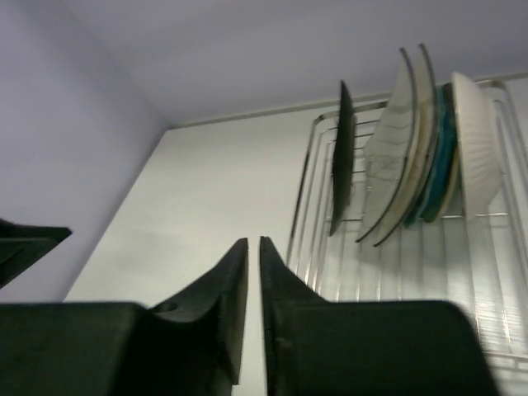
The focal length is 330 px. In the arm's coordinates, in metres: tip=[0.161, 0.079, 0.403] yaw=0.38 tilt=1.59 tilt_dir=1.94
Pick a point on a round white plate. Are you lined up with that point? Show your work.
Round white plate: pixel (476, 137)
Going straight down, the gripper lands at: (392, 395)
Offset right in the picture ≈ 0.172 m
Offset up in the picture ≈ 0.195 m
Picture right, in the arm's axes = (cos(yaw), sin(yaw)) = (cos(0.38), sin(0.38)) = (0.929, 0.371)
Picture up, in the arm's axes = (-sin(yaw), cos(yaw)) = (-0.371, 0.929)
Move = offset right × picture right + offset up × picture up = 0.172 × (0.929, 0.371) + 0.195 × (-0.371, 0.929) = (0.087, 0.245) m
New position = tip + move = (0.161, 0.079) + (0.087, 0.245) = (0.248, 0.324) m
Length of the move = √(0.087² + 0.245²) = 0.260 m
Lined up (within 0.02 m)? 0.260 ≥ 0.02, so no
